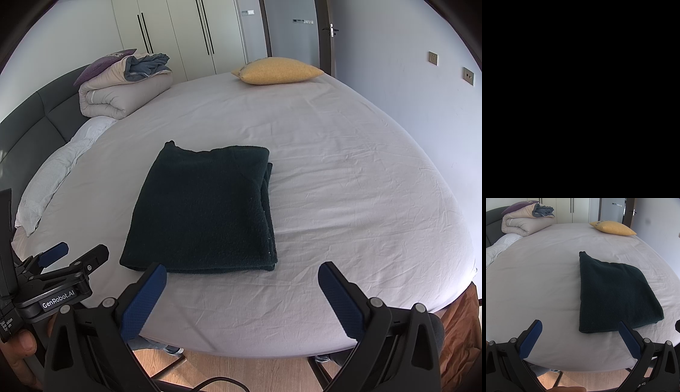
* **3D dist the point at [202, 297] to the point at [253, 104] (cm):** 66.8
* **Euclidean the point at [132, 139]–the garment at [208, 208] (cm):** 64.0
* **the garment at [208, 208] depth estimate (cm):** 27.6
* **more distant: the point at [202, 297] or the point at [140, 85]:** point at [140, 85]
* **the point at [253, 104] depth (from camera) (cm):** 63.6
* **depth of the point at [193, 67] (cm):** 181.3
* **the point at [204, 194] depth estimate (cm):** 29.3
